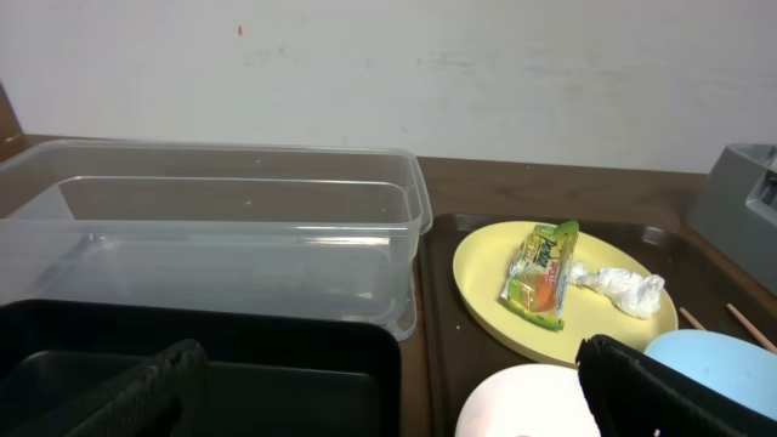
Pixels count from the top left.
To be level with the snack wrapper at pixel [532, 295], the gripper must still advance 0.209 meters.
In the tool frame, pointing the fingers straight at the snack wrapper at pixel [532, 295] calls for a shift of 0.123 meters right and 0.138 meters down.
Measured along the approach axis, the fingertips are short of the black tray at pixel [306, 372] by 0.130 meters.
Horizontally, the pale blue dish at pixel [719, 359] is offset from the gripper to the right.
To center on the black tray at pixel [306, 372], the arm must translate left.
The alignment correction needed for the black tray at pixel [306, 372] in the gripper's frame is 0.059 meters left and 0.146 meters down.
